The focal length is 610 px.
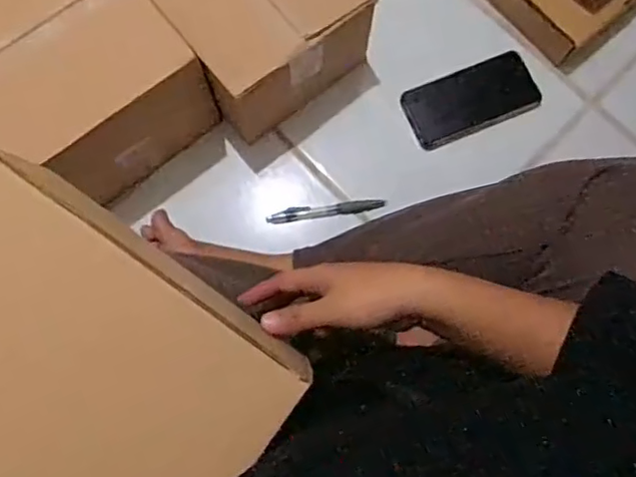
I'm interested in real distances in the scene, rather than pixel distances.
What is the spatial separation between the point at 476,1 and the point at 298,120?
284 millimetres

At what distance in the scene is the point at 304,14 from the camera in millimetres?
607

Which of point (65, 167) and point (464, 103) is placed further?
point (464, 103)

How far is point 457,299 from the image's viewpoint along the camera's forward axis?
421 mm

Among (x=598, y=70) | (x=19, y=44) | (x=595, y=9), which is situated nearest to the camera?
(x=19, y=44)

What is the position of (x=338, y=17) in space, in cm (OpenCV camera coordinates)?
(2.0, -22.2, 60.0)

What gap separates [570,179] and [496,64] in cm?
26.1

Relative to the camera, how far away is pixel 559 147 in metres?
0.728

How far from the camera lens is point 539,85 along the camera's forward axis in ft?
2.438

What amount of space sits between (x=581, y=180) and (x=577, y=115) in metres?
0.238

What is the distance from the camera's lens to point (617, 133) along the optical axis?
739mm

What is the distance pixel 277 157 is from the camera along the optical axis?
0.731 meters

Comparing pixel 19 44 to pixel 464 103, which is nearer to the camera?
pixel 19 44

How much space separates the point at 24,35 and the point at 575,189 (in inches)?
21.39

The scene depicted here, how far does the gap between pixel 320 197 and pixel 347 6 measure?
220 mm

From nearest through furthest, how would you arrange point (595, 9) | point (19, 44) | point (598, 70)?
point (19, 44), point (595, 9), point (598, 70)

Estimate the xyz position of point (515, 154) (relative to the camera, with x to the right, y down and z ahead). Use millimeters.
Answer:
(244, -104, 743)

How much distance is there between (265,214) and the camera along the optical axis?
71.0cm

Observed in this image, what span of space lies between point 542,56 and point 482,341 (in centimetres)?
47.0

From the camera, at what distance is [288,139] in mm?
735

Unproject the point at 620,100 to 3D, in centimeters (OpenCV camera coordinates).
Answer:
(43.3, -19.8, 85.6)

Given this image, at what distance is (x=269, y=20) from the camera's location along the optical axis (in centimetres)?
61.4
